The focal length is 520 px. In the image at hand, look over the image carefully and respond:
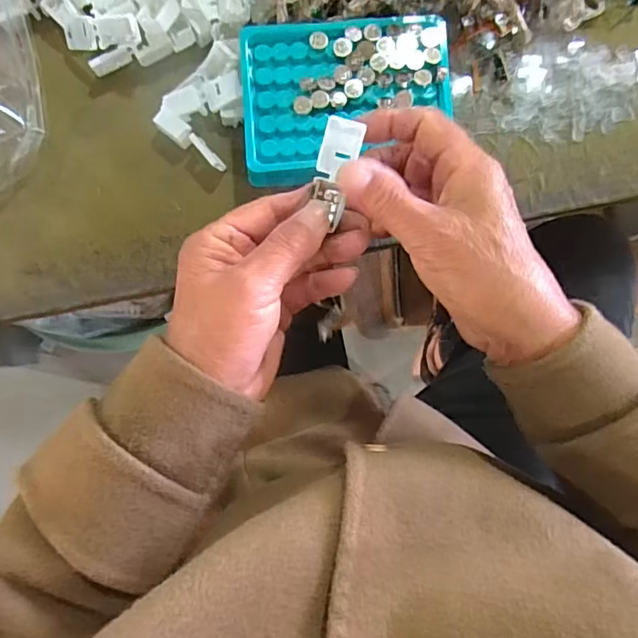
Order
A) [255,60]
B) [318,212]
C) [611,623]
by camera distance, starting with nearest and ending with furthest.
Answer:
[611,623] < [318,212] < [255,60]

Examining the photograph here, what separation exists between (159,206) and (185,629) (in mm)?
262

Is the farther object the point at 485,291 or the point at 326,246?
the point at 326,246

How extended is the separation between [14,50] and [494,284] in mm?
326

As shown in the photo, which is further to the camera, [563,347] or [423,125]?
[423,125]

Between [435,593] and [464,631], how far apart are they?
1.9 cm

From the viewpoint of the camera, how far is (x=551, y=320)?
9.19 inches

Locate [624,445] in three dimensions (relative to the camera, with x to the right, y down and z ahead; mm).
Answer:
(139, 57, 237)

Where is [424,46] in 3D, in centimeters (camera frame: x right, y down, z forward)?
(6.6, -17.0, 32.6)

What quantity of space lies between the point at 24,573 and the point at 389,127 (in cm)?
27.5

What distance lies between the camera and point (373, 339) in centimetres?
103.9

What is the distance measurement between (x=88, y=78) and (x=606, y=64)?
35.7 centimetres

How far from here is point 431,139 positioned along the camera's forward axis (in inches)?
10.32

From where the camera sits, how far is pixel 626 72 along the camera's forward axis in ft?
1.187

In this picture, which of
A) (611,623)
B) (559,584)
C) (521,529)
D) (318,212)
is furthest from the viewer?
(318,212)

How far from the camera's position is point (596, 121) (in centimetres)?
36.1

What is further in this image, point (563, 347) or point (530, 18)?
point (530, 18)

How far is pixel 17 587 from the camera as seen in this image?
228mm

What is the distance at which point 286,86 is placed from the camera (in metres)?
0.328

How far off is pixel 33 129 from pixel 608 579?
0.403 meters

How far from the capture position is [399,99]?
0.326 meters

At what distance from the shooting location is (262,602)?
0.190m

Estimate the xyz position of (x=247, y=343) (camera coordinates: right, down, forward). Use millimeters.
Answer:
(-33, 12, 243)
